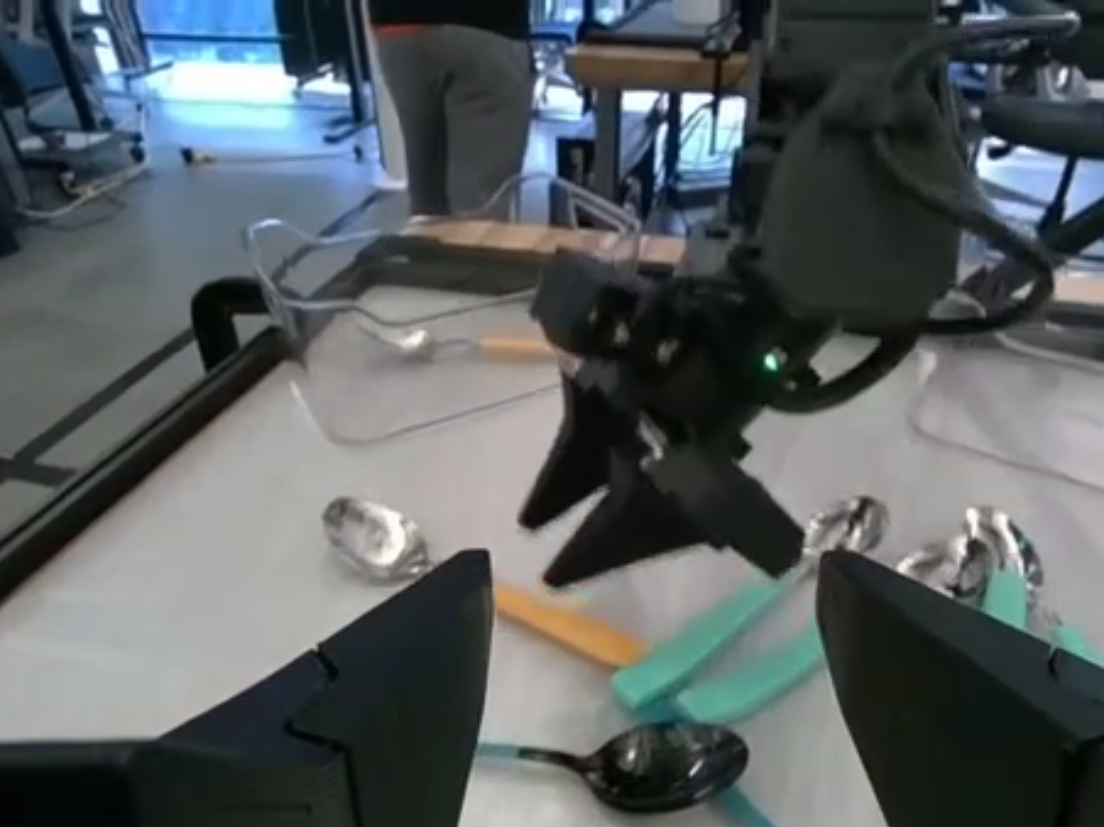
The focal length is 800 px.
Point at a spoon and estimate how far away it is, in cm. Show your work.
Position in the image: (669, 762)
Edge pixels: (611, 741), (620, 811)
Span in the image = sqrt((620 - 611)^2 + (811 - 741)^2) = 71 px
True span: about 2.6 cm
Distance from the camera = focal length * true span / span in the image = 800 * 2.6 / 71 = 29.3 cm
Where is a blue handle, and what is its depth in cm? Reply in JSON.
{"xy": [649, 681], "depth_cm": 34.5}
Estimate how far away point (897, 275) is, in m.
0.235
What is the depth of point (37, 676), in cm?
36.0
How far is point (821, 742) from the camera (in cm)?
33.3
